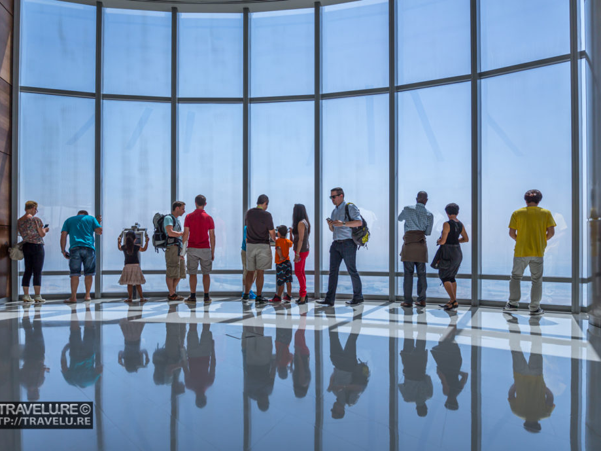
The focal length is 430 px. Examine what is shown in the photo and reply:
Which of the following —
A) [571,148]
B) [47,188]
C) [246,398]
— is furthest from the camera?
[47,188]

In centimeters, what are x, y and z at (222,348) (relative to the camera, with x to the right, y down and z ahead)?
(-65, 101, 351)

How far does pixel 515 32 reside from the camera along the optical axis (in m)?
6.32

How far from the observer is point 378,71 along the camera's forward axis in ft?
23.8

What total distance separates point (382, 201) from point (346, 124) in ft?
4.81

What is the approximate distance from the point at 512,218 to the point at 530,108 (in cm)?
166

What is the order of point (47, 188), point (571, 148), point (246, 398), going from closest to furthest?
1. point (246, 398)
2. point (571, 148)
3. point (47, 188)

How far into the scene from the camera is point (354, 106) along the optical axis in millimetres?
7370

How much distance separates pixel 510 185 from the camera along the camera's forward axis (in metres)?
6.30

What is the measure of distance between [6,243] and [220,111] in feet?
13.3

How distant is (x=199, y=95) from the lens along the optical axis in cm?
768

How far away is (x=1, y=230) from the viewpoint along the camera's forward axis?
6439 millimetres

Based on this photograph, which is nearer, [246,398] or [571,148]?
[246,398]

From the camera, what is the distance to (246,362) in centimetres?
308

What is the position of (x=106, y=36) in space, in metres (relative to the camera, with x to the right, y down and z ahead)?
(-3.38, -3.28, 7.41)

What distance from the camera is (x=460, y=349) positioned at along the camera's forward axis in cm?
361

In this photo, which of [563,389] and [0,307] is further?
[0,307]

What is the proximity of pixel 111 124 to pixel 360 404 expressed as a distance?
22.4 ft

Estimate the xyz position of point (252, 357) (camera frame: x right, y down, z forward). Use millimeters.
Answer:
(-364, 992, 3217)

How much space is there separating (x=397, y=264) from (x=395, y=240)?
1.29 ft

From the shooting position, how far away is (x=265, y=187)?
7.64 m

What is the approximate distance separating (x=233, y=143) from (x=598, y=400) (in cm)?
646

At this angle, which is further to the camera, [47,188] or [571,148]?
[47,188]
